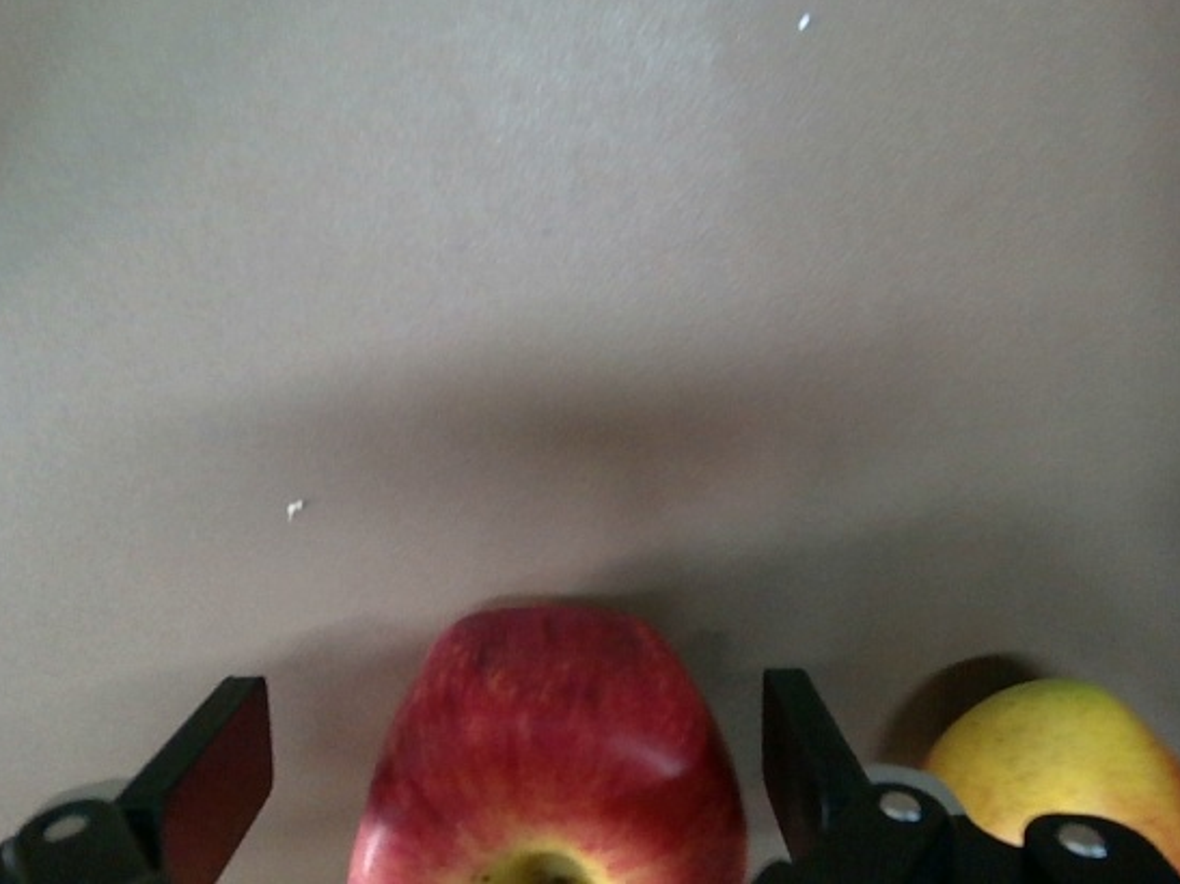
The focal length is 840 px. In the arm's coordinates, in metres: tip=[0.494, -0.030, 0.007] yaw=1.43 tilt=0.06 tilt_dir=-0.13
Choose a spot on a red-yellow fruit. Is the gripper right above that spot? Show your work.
Red-yellow fruit: pixel (1086, 779)
Spot straight below the gripper: (521, 691)
Error right in the picture: about 0.101 m
Error up in the picture: about -0.009 m
Picture right, in the arm's axes = (cos(yaw), sin(yaw)) = (cos(1.43), sin(1.43)) = (0.140, 0.990)
Picture up, in the arm's axes = (-sin(yaw), cos(yaw)) = (-0.990, 0.140)
Move = error right * picture right + error up * picture up = 0.101 * (0.140, 0.990) + (-0.009) * (-0.990, 0.140) = (0.023, 0.099) m
Target = tip + move = (0.494, -0.030) + (0.023, 0.099) = (0.517, 0.069) m
Length of the move = sqrt(0.023^2 + 0.099^2) = 0.102 m
Lined up (within 0.02 m)? 0.102 >= 0.02, so no
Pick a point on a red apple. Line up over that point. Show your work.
Red apple: pixel (549, 747)
Spot straight below the gripper: (521, 691)
Error right in the picture: about 0.008 m
Error up in the picture: about 0.011 m, after correcting for the viewing angle (in raw pixels, the point is below the landing spot)
Picture right, in the arm's axes = (cos(yaw), sin(yaw)) = (cos(1.43), sin(1.43)) = (0.140, 0.990)
Picture up, in the arm's axes = (-sin(yaw), cos(yaw)) = (-0.990, 0.140)
Move = error right * picture right + error up * picture up = 0.008 * (0.140, 0.990) + 0.011 * (-0.990, 0.140) = (-0.010, 0.009) m
Target = tip + move = (0.494, -0.030) + (-0.010, 0.009) = (0.484, -0.021) m
Length of the move = sqrt((-0.010)^2 + 0.009^2) = 0.013 m
Lined up to begin with (within 0.02 m)? 0.013 < 0.02, so yes
